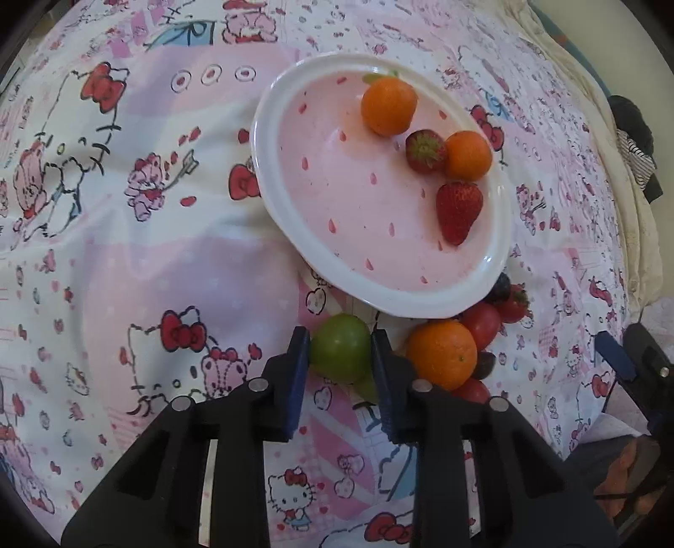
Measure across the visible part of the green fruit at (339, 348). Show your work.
Actual size ≈ 3.3 cm
Endpoints: (339, 313), (339, 382)
Size in pixels = 382 - 313 = 69 px
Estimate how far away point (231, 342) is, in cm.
11.4
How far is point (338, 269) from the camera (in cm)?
12.1
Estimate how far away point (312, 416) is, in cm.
12.2
